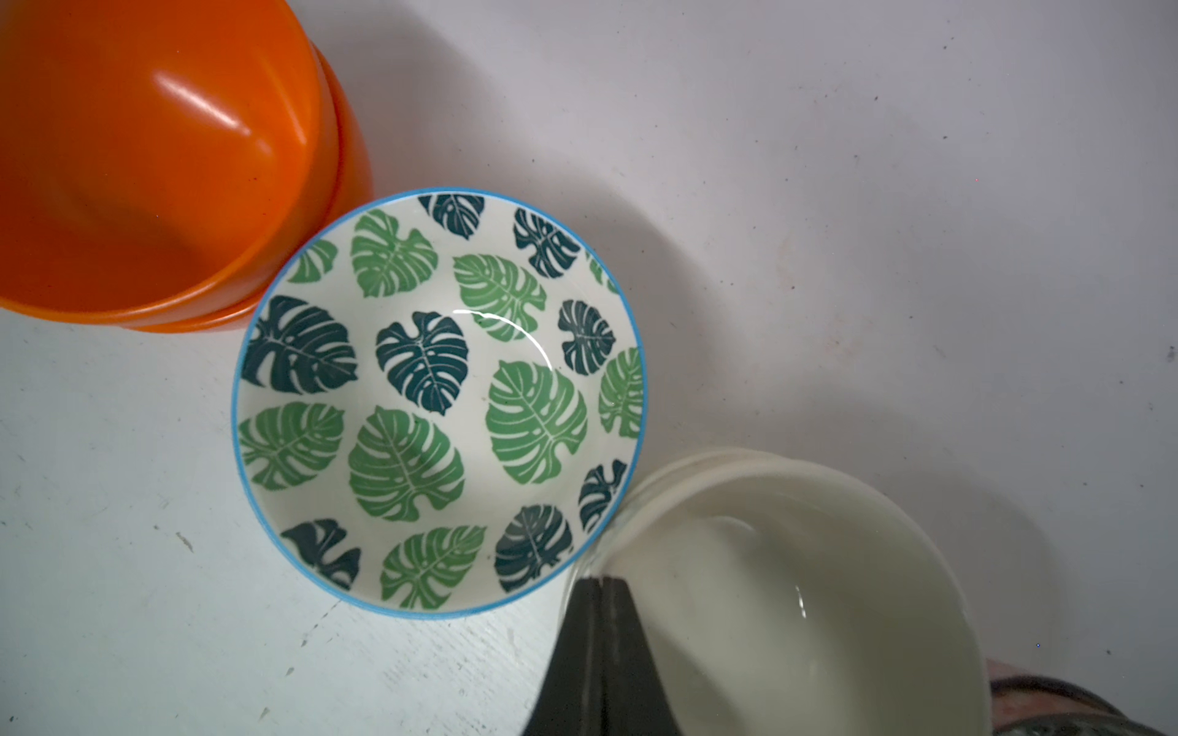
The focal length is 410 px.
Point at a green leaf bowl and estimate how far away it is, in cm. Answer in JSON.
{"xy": [439, 381], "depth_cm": 16.9}
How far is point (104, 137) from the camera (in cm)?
15.2
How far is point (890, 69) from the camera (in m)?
0.213
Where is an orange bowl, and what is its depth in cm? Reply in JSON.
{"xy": [169, 131], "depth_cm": 15.8}
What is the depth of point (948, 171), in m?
0.211
